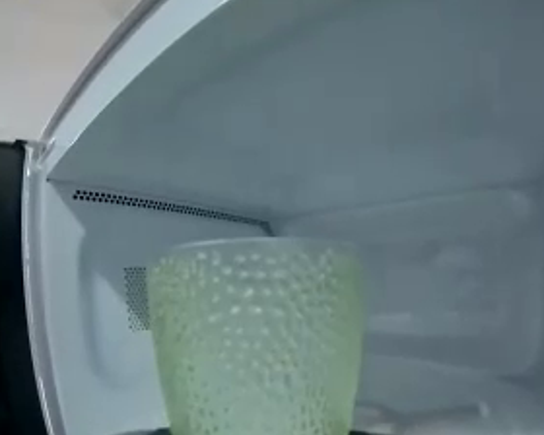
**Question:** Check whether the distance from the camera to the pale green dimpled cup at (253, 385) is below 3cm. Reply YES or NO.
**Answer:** NO

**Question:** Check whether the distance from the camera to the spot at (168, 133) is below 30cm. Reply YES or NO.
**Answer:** YES

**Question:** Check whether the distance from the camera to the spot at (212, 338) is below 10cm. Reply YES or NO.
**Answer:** YES

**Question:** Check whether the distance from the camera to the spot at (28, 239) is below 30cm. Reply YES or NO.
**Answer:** YES

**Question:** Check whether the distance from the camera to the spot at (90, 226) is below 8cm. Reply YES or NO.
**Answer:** NO

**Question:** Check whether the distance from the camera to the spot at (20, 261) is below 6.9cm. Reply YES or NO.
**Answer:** NO

